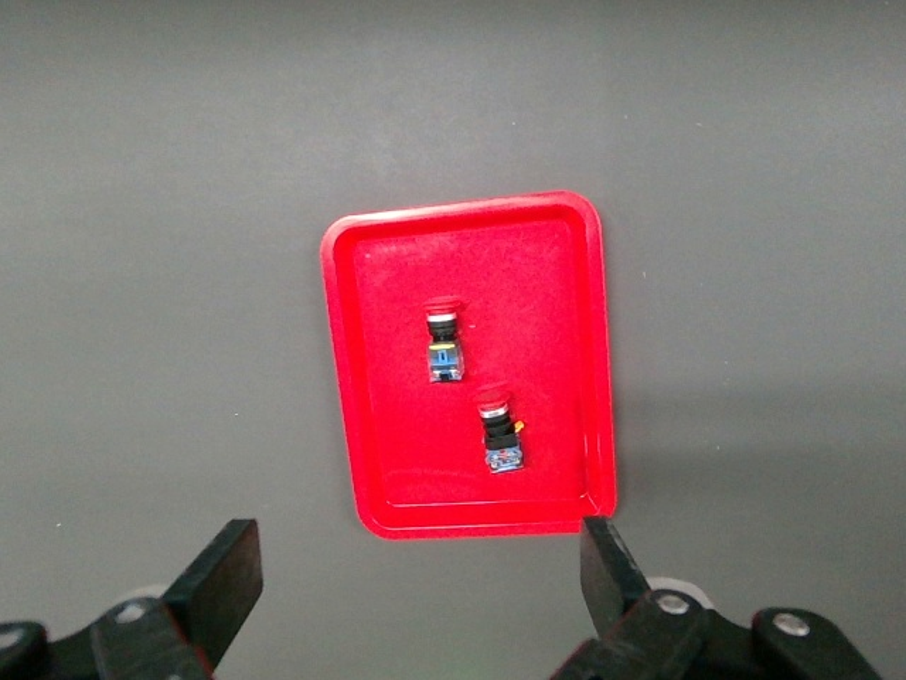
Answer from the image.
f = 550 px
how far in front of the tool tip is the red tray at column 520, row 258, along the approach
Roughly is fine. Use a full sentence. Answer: Looking down the gripper's axis, the fingertips are behind the red tray at column 520, row 258 by 0.38m.
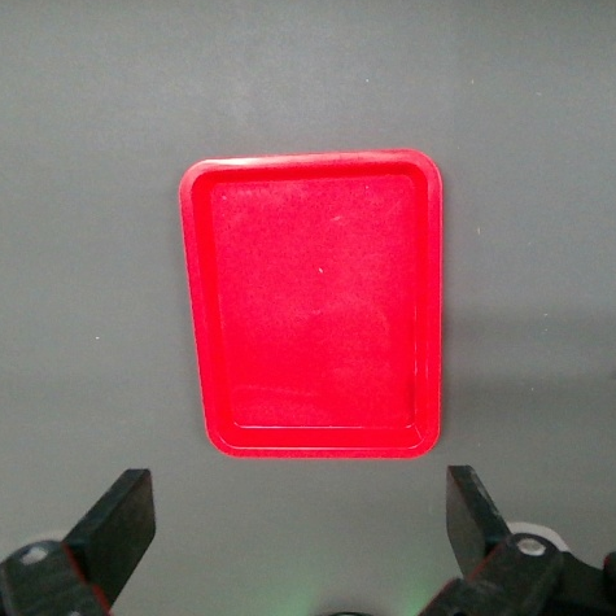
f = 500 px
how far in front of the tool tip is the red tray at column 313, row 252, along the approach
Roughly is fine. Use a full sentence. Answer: Looking down the gripper's axis, the fingertips are behind the red tray at column 313, row 252 by 0.39m.
